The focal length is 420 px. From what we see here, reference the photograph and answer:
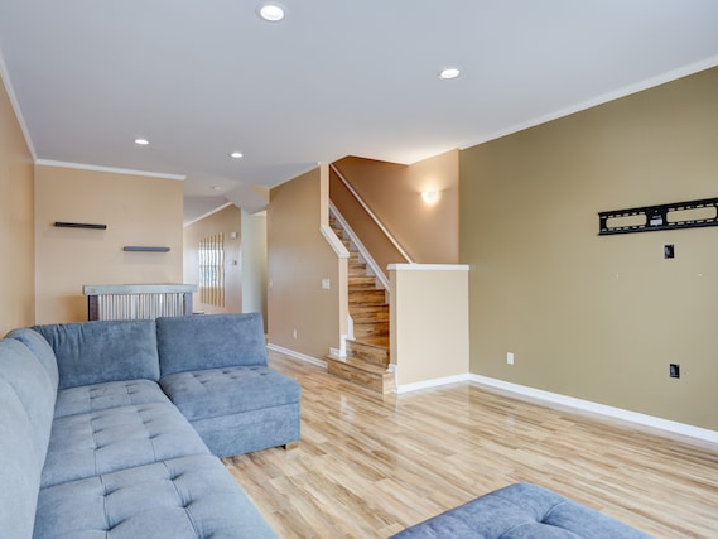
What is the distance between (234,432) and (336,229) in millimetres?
4885

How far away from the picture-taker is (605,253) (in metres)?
3.66

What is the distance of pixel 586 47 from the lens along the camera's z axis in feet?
9.20

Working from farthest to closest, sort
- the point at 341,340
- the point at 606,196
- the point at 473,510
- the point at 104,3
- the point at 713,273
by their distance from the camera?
the point at 341,340
the point at 606,196
the point at 713,273
the point at 104,3
the point at 473,510

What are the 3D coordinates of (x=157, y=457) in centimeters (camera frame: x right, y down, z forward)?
(-83, 77, 170)

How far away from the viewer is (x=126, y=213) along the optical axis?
18.7 feet

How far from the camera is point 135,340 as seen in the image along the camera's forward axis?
2916 mm

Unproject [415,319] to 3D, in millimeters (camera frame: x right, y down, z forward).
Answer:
(599, 537, 4506)

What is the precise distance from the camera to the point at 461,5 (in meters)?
2.33

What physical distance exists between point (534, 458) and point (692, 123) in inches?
105

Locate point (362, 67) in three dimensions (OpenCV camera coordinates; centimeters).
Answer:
(2, -142, 298)

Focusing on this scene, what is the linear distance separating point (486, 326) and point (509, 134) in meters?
2.03

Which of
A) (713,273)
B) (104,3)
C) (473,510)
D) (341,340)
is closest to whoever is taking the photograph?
(473,510)

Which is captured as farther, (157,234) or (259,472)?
(157,234)

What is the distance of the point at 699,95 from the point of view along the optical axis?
3.14m

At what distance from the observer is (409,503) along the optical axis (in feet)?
7.30

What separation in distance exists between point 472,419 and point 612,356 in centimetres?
128

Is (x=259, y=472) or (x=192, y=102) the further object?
(x=192, y=102)

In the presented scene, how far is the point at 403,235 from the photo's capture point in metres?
5.78

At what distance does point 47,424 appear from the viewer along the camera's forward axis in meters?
1.72

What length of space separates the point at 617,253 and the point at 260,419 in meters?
3.12

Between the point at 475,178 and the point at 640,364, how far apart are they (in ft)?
7.89

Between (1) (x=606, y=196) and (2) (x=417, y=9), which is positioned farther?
(1) (x=606, y=196)
